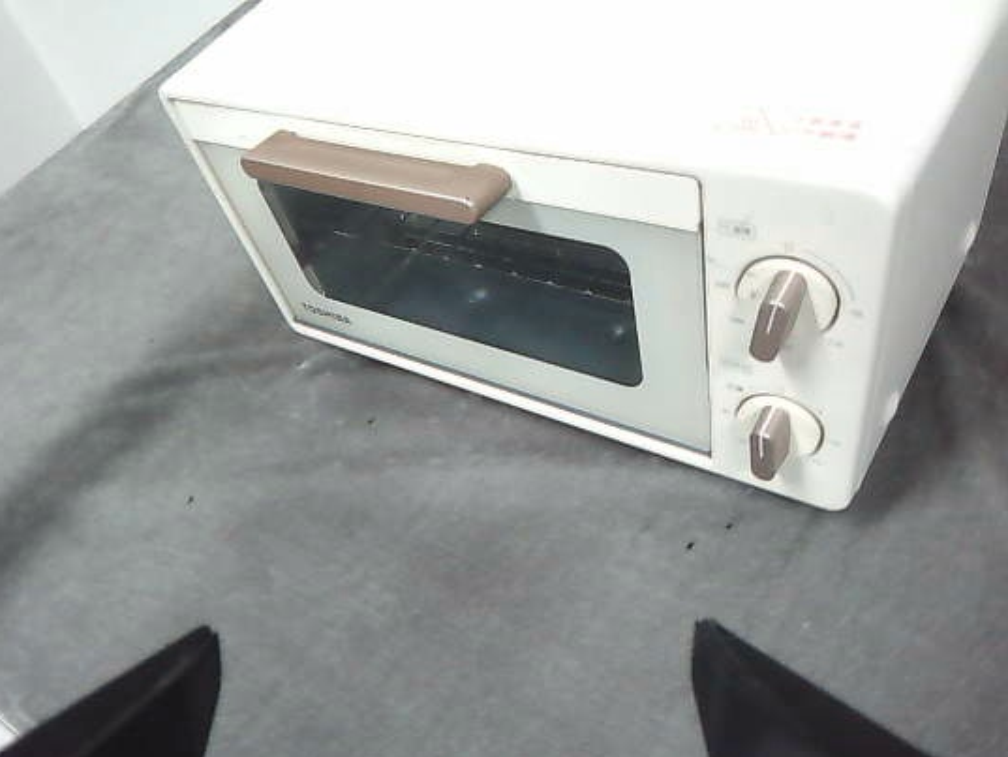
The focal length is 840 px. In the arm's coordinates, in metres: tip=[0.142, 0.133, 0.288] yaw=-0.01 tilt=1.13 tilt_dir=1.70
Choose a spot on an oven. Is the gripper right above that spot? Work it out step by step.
Oven: pixel (590, 169)
Spot straight below the gripper: below the picture
Error right in the picture: about 0.033 m
Error up in the picture: about 0.229 m
Picture right, in the arm's axes = (cos(yaw), sin(yaw)) = (cos(-0.01), sin(-0.01)) = (1.000, -0.010)
Picture up, in the arm's axes = (-sin(yaw), cos(yaw)) = (0.010, 1.000)
Move = error right * picture right + error up * picture up = 0.033 * (1.000, -0.010) + 0.229 * (0.010, 1.000) = (0.035, 0.229) m
New position = tip + move = (0.142, 0.133) + (0.035, 0.229) = (0.177, 0.362) m
Length of the move = sqrt(0.035^2 + 0.229^2) = 0.232 m
Lined up (within 0.02 m)? 0.232 >= 0.02, so no
